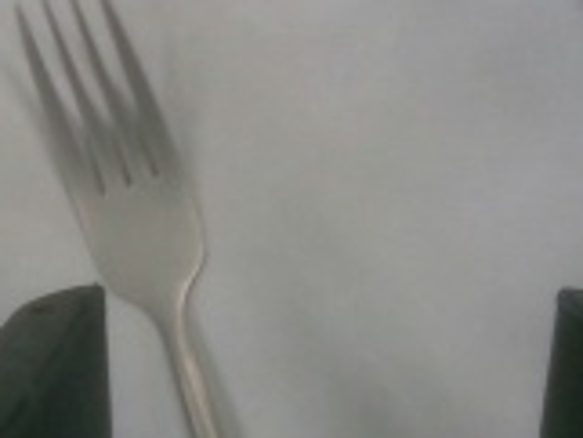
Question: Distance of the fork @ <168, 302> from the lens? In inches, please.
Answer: 6.5 inches.

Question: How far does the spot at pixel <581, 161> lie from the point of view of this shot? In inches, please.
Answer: 6.8 inches.

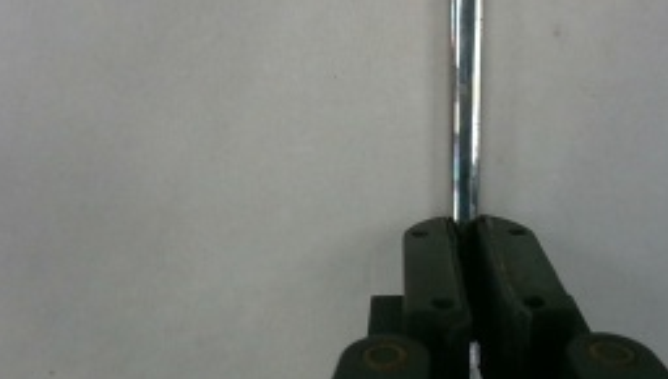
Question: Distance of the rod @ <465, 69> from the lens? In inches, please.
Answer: 4.1 inches.

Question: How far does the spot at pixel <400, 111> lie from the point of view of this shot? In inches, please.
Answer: 4.2 inches.

